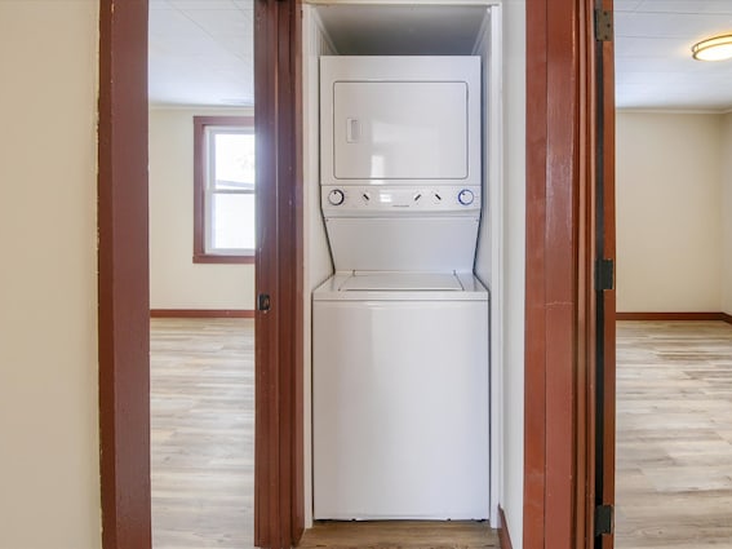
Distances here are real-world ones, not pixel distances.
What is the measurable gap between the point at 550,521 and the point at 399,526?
0.89 meters

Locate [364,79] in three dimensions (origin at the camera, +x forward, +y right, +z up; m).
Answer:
(2.42, 0.00, 0.85)

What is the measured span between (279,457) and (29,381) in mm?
1410

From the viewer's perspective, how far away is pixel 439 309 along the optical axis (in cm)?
218

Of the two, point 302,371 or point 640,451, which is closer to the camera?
point 302,371

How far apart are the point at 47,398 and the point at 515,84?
5.25ft

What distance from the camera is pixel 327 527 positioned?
7.33 feet

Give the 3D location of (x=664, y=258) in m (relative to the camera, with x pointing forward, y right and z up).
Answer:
(6.13, 3.31, 0.17)

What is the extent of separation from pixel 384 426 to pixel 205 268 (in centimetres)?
458

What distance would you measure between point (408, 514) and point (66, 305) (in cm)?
183

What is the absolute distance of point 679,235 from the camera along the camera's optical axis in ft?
20.1

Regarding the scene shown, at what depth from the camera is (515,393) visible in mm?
1837

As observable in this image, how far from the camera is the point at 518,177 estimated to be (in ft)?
5.84

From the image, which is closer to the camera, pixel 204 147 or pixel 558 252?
pixel 558 252

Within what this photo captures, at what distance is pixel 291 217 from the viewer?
2022mm

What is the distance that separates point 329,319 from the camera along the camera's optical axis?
2.20 metres

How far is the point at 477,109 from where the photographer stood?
2418 millimetres

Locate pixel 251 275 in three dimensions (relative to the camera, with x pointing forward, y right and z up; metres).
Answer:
(6.32, -1.29, -0.01)

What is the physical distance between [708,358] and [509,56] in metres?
3.92

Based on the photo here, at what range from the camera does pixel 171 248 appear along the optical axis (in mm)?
6363

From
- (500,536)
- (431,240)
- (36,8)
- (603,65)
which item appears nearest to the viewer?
(36,8)

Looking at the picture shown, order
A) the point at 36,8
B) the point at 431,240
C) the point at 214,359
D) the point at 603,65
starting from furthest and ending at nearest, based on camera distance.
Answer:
the point at 214,359
the point at 431,240
the point at 603,65
the point at 36,8

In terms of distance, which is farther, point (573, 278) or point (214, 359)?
point (214, 359)
